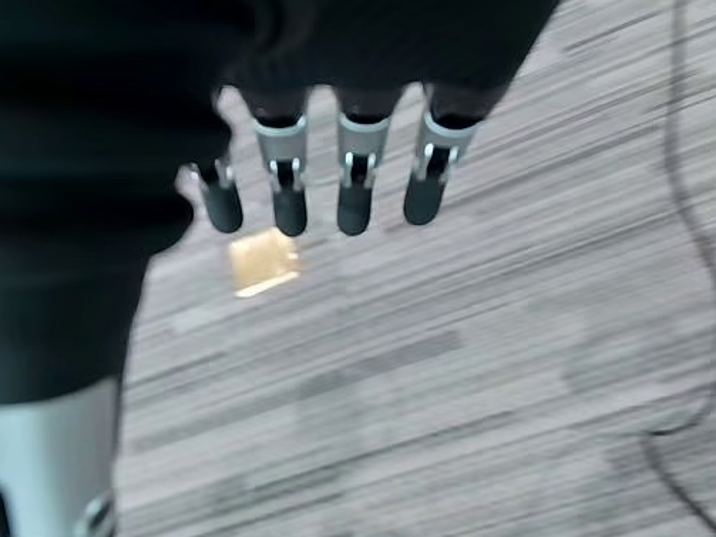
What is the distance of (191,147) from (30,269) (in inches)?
1.07

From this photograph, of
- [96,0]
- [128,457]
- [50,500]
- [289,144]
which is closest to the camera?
[96,0]

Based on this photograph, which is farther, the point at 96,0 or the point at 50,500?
the point at 50,500

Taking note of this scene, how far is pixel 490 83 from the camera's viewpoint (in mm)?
87

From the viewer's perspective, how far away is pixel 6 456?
65 mm

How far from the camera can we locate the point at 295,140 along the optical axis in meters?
0.15

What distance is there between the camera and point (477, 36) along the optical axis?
0.08 meters

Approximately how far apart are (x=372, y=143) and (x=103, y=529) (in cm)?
12.9

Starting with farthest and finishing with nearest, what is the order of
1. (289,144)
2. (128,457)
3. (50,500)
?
(128,457) → (289,144) → (50,500)

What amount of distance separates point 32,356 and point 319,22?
0.07 metres

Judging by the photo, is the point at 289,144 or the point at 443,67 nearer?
the point at 443,67

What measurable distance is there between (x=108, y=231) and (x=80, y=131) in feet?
0.04

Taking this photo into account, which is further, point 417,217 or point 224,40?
point 417,217

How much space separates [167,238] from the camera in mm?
69

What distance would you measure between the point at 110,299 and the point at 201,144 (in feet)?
0.09

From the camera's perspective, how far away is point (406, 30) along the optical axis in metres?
0.07

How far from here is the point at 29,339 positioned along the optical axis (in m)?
0.06

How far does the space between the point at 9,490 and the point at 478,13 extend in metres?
0.10

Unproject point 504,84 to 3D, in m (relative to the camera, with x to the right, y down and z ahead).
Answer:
(0.027, -0.034, 0.090)

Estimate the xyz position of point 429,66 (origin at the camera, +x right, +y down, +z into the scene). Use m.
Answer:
(0.012, -0.034, 0.081)

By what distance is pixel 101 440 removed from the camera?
0.08 metres

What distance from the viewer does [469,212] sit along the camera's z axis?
658 mm

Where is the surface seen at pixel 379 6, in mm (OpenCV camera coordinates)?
(3, -38, 69)
